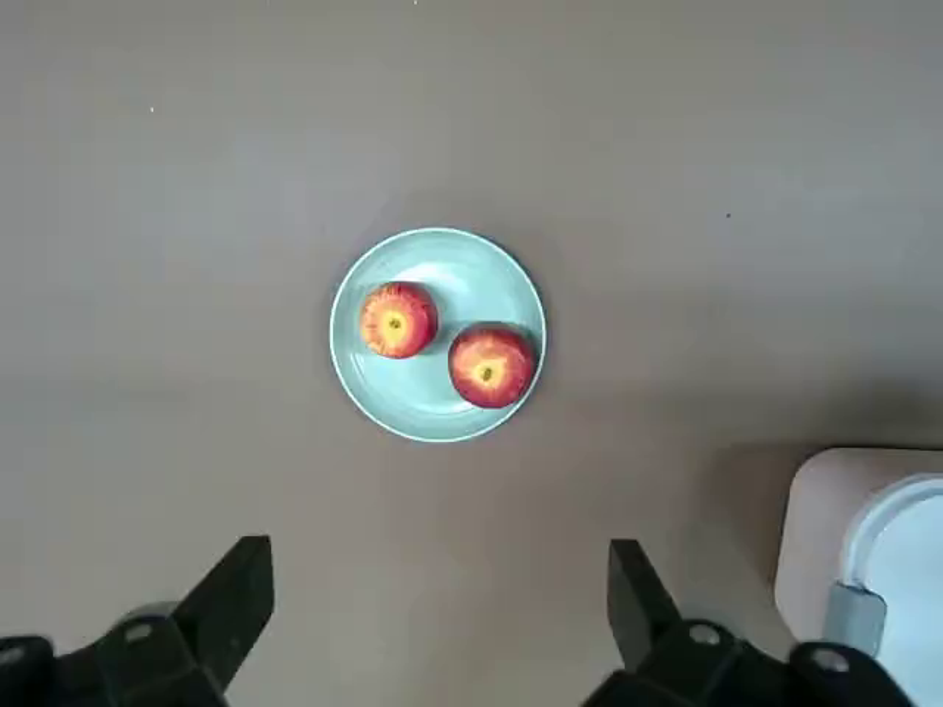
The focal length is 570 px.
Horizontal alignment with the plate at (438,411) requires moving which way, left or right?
left
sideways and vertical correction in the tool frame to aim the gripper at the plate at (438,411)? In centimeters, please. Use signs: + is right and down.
-3.3, 4.8
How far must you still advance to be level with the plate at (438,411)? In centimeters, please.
39.3
